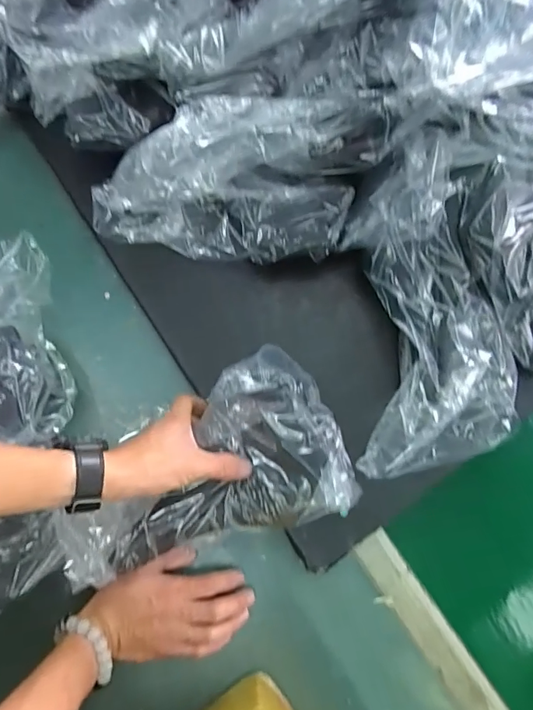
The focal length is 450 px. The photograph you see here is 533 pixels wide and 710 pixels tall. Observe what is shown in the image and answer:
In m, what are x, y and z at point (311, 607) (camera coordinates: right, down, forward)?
(0.048, 0.268, 0.482)

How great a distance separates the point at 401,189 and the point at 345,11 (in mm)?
183

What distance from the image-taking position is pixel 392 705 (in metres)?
0.458

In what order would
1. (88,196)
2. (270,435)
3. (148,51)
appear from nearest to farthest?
(270,435) < (148,51) < (88,196)

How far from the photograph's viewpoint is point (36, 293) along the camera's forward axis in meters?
0.516

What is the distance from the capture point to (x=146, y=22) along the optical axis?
50.8cm

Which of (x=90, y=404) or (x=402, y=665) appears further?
(x=90, y=404)

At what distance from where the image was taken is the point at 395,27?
0.480 meters

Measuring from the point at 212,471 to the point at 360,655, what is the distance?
0.843 feet

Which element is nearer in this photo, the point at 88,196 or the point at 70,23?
the point at 70,23

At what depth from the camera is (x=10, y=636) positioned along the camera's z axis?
478mm

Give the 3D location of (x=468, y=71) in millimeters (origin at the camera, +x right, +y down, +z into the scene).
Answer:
(192, -269, 431)

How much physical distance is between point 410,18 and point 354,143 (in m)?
0.128

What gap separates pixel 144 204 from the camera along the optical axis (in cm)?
54.7

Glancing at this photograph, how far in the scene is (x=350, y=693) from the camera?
46.0cm

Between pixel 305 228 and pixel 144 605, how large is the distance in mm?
423

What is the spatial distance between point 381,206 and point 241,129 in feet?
0.553

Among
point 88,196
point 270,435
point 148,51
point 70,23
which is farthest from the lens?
point 88,196

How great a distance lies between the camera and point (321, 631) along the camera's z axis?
0.478m

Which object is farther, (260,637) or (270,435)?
(260,637)

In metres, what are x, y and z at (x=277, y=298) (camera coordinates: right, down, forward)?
(0.013, -0.069, 0.553)

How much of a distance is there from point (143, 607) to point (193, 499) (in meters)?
0.117

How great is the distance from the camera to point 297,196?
0.521 meters
